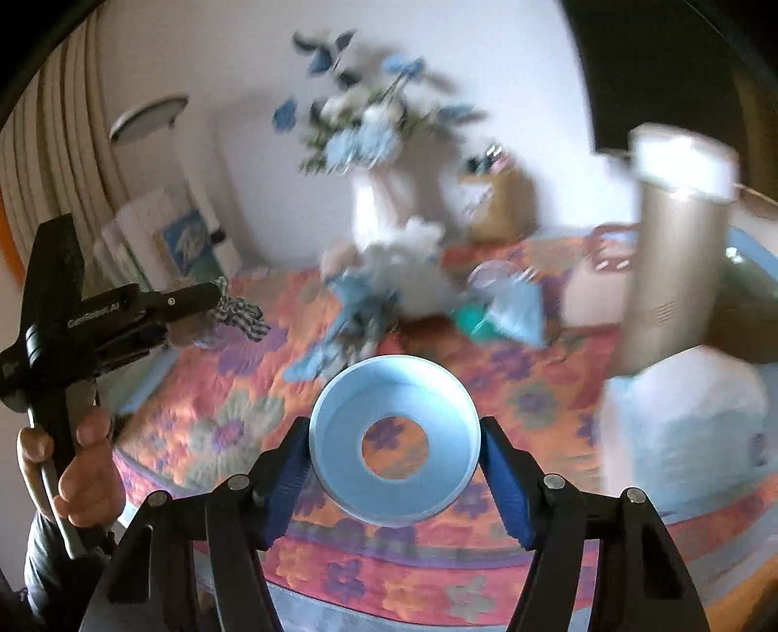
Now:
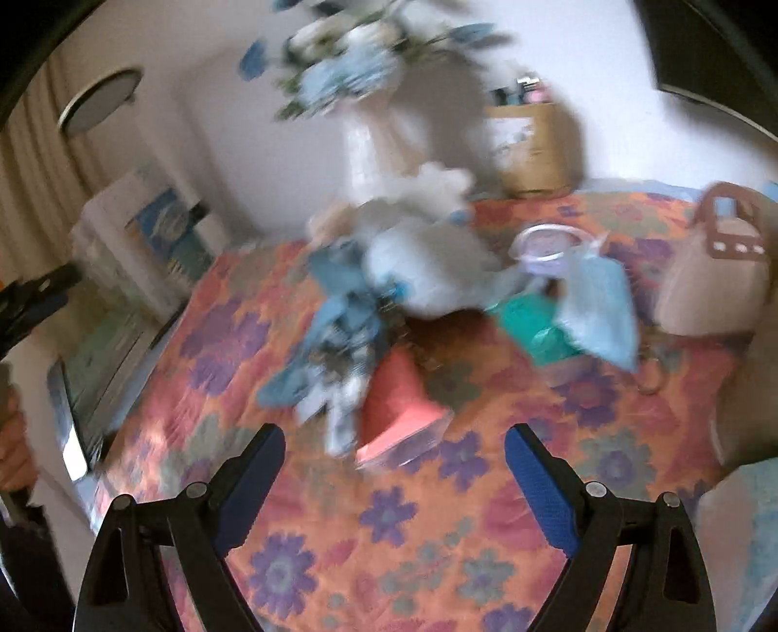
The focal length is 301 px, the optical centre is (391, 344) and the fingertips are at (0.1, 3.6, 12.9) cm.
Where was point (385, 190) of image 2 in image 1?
[381, 236]
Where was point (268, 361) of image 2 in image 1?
[290, 353]
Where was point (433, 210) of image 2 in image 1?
[416, 252]
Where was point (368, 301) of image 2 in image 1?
[376, 305]
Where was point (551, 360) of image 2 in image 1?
[486, 342]
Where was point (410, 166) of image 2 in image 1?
[400, 218]
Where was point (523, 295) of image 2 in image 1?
[471, 305]
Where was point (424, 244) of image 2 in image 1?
[412, 274]
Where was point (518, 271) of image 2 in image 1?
[470, 293]
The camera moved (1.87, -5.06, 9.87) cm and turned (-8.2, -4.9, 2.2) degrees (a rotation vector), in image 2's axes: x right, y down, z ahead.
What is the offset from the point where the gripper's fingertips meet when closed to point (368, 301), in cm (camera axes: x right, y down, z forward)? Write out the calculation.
Match in image 1: (376, 305)
Lens distortion: small
Corrected for the turn = (376, 305) rotated by (8.2, 4.9, -2.2) degrees = (399, 260)
Shift in y = 260 - 301 = -41 px
Pixels from centre = 260 - 344 = -84 px
Depth = (focal length * move down - pixels from centre * move ahead) / shift = (301 * (-5.06) - (-84) * 9.87) / (-41) = (-1523.06 - (-829.08)) / (-41) = -693.98 / (-41) = 16.9 cm
Right of the camera = (x - centre x) * depth / focal length = (368 - 391) * 16.9 / 301 = -1.3 cm
Down from the camera = (y - centre y) * depth / focal length = (301 - 344) * 16.9 / 301 = -2.4 cm
Offset = (right, down, depth) - fingertips = (-1.3, -2.4, 16.9) - (0.1, 3.6, 12.9) = (-1.4, -6.0, 4.0) cm
Would closing now pinch that exact spot? no
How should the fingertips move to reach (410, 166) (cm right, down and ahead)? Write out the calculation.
Match in image 1: (400, 218)
Lens distortion: too large to triangulate
Depth by eye ~ 27.3 cm
Right of the camera ~ 1.9 cm
Down from the camera ~ -18.7 cm
Offset = (right, down, depth) - fingertips = (1.9, -18.7, 27.3) - (0.1, 3.6, 12.9) = (1.8, -22.3, 14.4) cm
Would closing now pinch that exact spot? no
